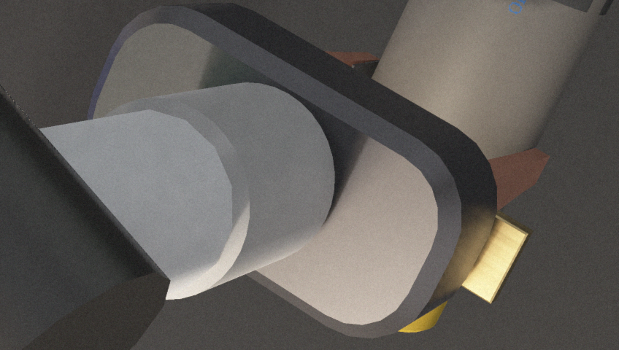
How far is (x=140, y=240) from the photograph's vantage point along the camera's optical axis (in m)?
0.294

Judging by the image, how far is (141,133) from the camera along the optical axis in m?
0.312

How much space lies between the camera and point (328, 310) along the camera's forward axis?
381mm

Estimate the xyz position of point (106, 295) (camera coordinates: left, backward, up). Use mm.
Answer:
(34, -252, -20)

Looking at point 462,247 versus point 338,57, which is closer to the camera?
point 462,247

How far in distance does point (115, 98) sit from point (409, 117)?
0.255 feet

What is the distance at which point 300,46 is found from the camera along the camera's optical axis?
0.402 metres

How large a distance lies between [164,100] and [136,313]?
2.90 inches

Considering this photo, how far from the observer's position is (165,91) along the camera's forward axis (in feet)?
1.287

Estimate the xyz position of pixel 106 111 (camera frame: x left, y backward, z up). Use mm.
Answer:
(54, -400, 17)

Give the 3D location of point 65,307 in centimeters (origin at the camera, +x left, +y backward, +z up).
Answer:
(3.9, -24.6, -2.1)

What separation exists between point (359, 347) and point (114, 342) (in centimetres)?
48.3

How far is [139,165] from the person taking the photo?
11.81 inches

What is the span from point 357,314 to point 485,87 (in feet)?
0.429

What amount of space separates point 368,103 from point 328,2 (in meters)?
0.446

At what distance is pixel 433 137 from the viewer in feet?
1.239

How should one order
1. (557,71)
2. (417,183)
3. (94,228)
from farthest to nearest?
(557,71) → (417,183) → (94,228)

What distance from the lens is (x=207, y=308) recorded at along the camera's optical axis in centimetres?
76.0

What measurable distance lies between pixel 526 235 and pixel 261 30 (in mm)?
88

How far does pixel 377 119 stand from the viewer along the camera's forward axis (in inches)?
14.68

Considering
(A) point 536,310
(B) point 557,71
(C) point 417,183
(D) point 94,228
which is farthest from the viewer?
(A) point 536,310

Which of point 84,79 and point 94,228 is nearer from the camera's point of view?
point 94,228
